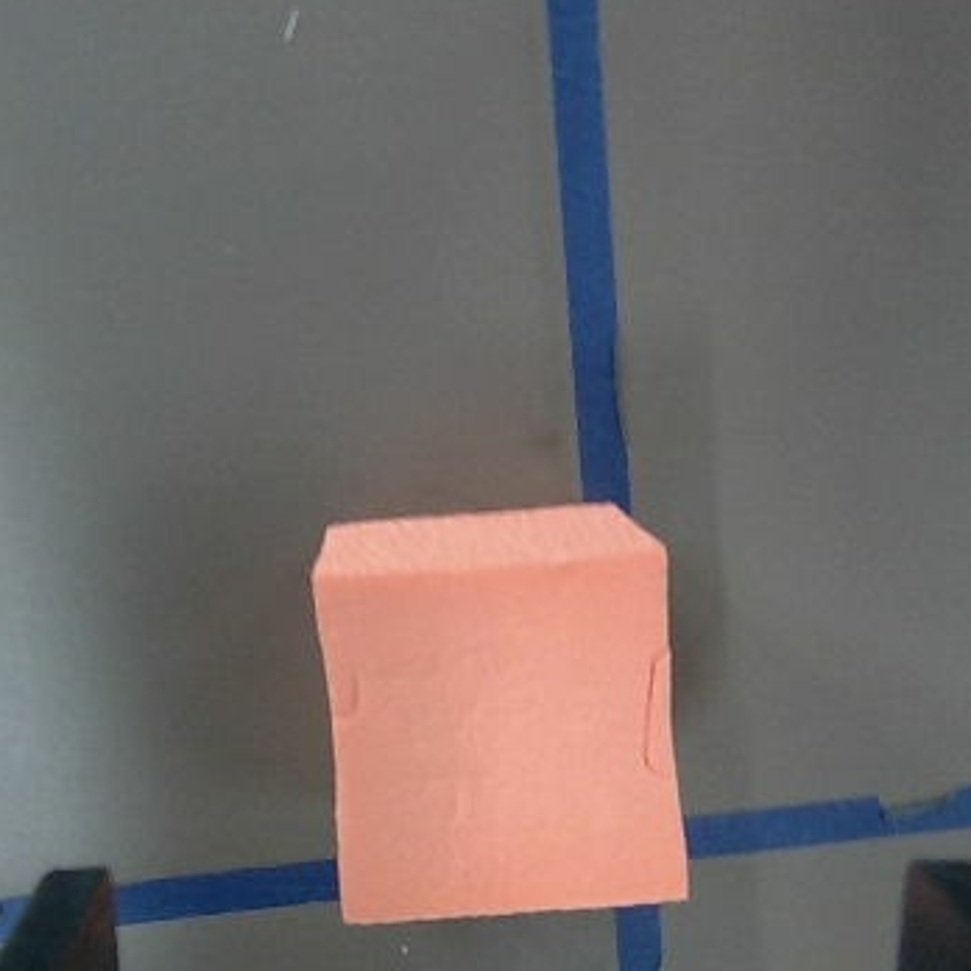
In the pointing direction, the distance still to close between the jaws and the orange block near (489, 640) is 0.071 m.
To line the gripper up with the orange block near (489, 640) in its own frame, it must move 0.015 m up.
